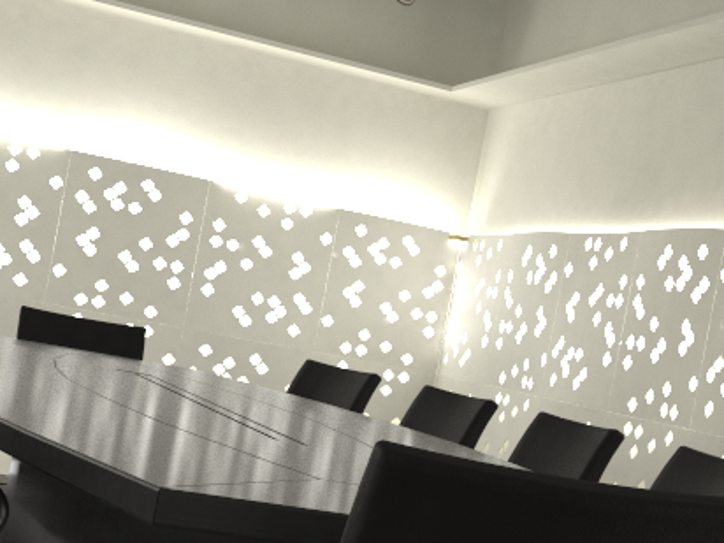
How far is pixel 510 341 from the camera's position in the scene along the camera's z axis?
21.1 feet

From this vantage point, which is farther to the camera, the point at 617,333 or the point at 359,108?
the point at 359,108

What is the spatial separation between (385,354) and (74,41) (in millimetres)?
1916

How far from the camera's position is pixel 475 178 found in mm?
7370

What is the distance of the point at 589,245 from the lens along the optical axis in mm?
6044

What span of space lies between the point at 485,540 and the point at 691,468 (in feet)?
5.25

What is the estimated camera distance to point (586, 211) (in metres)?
6.14

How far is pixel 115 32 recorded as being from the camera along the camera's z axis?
6.87m

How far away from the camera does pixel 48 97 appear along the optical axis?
6794 millimetres

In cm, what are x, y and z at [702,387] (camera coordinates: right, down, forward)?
(108, 37, 487)

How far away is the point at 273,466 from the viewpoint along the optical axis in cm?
211

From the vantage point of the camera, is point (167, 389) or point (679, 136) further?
point (679, 136)

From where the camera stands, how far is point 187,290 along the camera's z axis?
683 centimetres

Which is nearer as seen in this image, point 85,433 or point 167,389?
point 85,433

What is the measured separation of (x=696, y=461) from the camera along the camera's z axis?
3.00 meters

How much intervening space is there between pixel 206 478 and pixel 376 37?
18.3 feet

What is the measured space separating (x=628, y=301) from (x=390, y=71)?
1.98 m

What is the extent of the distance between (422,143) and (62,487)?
4.66 metres

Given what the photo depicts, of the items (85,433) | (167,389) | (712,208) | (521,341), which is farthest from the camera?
(521,341)

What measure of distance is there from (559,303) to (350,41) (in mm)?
1826

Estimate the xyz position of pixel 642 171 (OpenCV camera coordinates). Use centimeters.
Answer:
(103, -37, 574)

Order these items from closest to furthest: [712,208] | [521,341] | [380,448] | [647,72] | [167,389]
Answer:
[380,448] → [167,389] → [712,208] → [647,72] → [521,341]

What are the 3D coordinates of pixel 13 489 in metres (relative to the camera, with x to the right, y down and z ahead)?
(-0.73, 0.46, 3.31)
